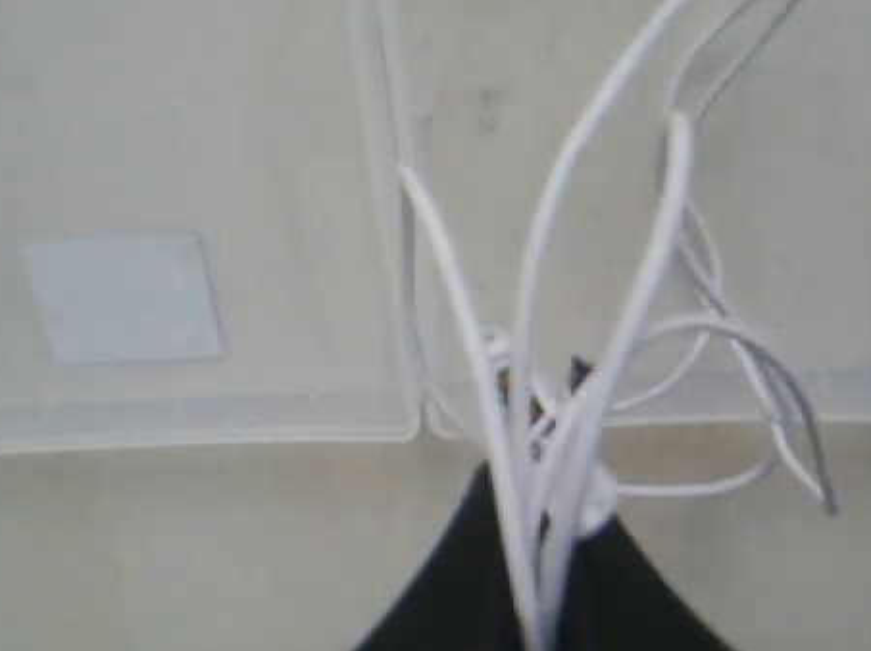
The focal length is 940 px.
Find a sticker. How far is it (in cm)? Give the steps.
Location: (124, 300)
Opposite edges: (38, 305), (209, 294)
Size in the image = sqrt((209 - 38)**2 + (305 - 294)**2) = 171 px
Real size ~ 3.1 cm
Depth = focal length * real size / size in the image = 940 * 3.1 / 171 = 17.0 cm
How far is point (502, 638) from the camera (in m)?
0.077
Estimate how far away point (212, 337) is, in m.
0.175
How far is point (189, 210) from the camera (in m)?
0.165
